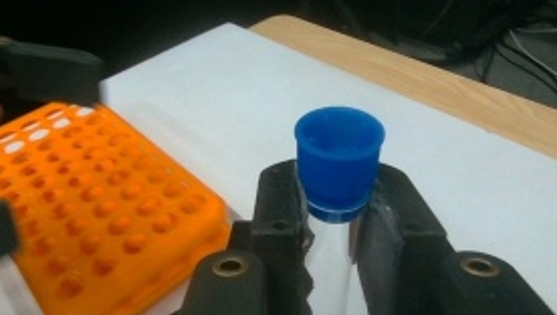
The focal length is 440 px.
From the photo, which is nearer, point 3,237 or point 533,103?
point 3,237

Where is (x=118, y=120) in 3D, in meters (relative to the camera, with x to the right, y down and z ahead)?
(-0.140, -0.032, 0.388)

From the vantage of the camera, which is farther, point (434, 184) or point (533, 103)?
point (533, 103)

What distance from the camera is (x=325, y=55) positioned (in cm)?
57.4

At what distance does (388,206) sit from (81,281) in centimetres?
23.5

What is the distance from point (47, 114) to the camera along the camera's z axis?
414 millimetres

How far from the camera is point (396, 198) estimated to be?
8.2 cm

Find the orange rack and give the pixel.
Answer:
[89, 206]

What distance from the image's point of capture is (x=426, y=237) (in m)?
0.07

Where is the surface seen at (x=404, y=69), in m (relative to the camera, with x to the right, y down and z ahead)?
(0.151, -0.104, 0.524)

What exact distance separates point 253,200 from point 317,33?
349mm

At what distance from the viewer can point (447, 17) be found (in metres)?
1.51

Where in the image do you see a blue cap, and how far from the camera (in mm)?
[338,160], 69 mm

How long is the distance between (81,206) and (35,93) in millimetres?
125

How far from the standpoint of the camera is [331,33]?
62.2 cm

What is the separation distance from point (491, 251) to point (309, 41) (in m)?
0.40

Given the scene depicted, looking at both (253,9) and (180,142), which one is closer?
(180,142)

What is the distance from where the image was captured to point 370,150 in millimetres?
68

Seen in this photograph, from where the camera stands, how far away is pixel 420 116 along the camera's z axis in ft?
1.38
